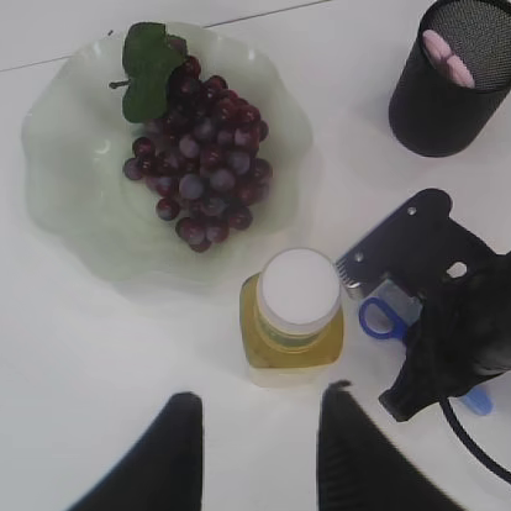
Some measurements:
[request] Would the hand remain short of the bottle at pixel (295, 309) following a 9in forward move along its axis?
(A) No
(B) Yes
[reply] (A)
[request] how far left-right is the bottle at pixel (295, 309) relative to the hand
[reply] Right 1.8cm
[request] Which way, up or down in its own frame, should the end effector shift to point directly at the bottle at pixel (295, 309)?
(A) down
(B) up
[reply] (A)
